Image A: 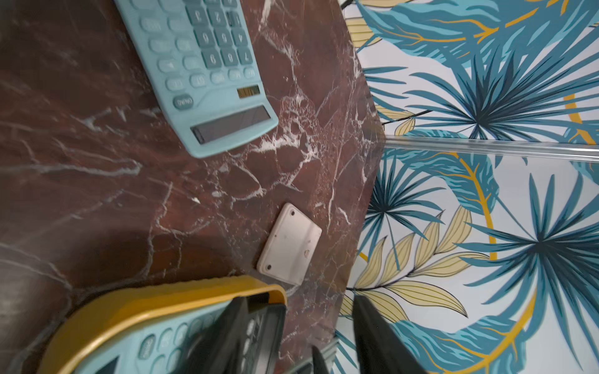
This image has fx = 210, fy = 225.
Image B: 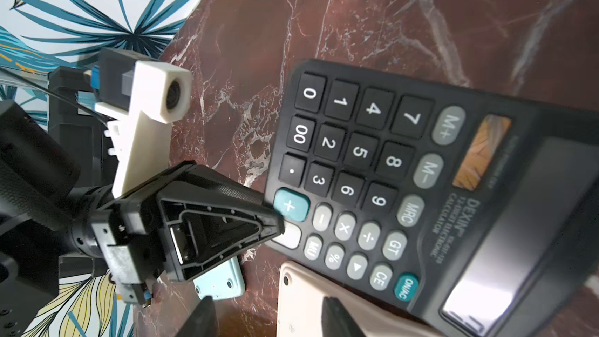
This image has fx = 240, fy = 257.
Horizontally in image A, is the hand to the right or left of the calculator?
right

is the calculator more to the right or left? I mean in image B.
right

